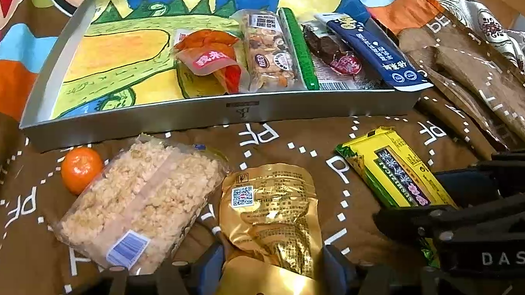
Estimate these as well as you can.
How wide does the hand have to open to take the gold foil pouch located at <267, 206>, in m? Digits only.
0.055
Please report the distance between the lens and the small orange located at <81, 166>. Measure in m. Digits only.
0.160
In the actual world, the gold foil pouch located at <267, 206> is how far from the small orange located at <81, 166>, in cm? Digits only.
12.6
